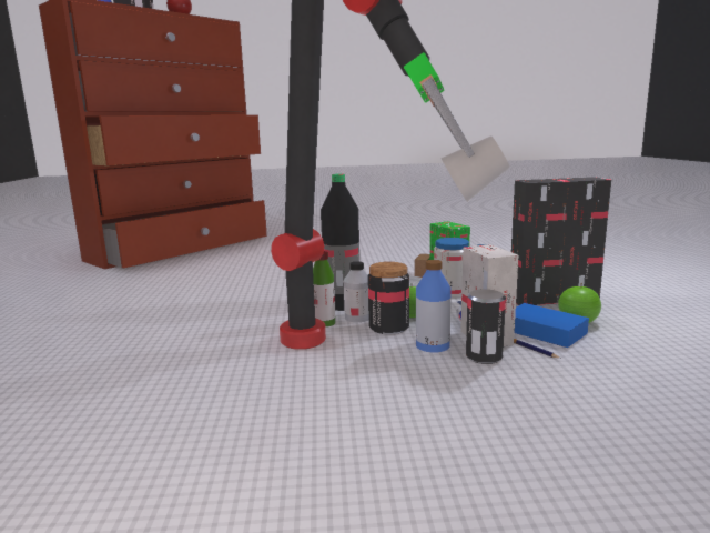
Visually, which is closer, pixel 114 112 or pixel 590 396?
pixel 590 396

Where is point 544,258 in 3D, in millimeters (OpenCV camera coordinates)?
(432, -19, 1195)

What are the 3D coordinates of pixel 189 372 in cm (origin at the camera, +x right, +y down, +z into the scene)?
(-29.6, 18.9, 93.5)

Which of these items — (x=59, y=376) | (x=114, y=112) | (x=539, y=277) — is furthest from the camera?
(x=114, y=112)

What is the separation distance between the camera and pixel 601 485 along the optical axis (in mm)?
617

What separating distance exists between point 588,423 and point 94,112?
153.6 centimetres

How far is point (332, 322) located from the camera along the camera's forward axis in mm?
1133

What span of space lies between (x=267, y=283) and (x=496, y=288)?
70.0cm

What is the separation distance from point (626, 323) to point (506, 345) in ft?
0.973

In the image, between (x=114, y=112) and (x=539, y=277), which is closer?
(x=539, y=277)

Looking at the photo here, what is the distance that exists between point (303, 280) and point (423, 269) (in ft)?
1.666

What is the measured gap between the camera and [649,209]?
8.013 ft

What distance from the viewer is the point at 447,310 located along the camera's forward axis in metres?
0.976

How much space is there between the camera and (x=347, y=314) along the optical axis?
1155 mm

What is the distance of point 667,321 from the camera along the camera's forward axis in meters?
1.105

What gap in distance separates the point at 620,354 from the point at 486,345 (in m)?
0.258

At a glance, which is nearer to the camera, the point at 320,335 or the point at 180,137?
the point at 320,335

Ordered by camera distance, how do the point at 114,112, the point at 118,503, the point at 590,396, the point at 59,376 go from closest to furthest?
the point at 118,503, the point at 590,396, the point at 59,376, the point at 114,112

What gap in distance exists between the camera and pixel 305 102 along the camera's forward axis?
898 mm

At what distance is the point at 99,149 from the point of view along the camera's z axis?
5.069 ft

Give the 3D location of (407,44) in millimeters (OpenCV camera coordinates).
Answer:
(79, -333, 788)

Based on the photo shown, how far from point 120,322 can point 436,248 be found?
2.494 ft

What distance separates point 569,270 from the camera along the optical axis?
1.210 m
